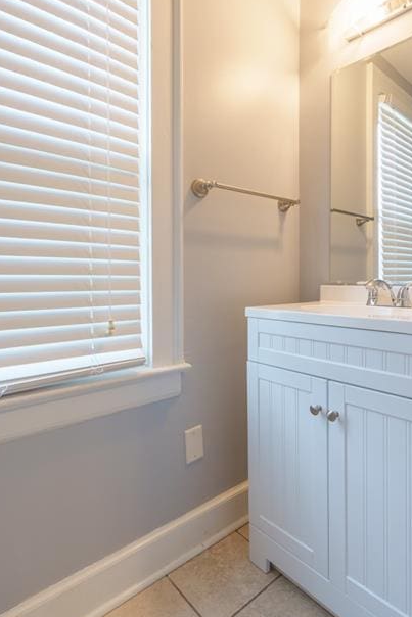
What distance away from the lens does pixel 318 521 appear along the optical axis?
3.14 ft

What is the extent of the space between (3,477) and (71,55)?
104cm

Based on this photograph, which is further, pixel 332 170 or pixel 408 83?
pixel 332 170

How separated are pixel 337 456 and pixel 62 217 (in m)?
0.91

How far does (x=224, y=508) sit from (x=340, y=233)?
1112 mm

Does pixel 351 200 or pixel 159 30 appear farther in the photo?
pixel 351 200

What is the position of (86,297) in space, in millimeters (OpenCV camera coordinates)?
(-314, -32, 949)

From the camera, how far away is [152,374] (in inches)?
41.6

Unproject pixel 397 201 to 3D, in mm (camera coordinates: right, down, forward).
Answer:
(675, -379, 1202)

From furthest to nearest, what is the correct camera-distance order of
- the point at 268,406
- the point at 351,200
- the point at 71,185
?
the point at 351,200, the point at 268,406, the point at 71,185

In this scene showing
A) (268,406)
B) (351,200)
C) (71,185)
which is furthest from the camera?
(351,200)

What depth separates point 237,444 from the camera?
1376 mm

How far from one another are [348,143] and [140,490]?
143 centimetres

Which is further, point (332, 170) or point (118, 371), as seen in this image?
point (332, 170)

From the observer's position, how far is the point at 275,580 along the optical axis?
1130 millimetres

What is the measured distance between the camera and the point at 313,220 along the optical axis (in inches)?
57.7

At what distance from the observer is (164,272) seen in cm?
109

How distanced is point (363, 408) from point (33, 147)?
0.99m

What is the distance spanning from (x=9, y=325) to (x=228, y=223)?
0.76 m

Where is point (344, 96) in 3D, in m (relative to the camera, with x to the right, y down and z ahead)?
(0.55, -0.84, 1.32)

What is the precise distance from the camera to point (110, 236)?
3.21ft

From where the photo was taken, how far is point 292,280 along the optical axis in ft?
5.02

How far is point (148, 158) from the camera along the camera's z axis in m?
1.03
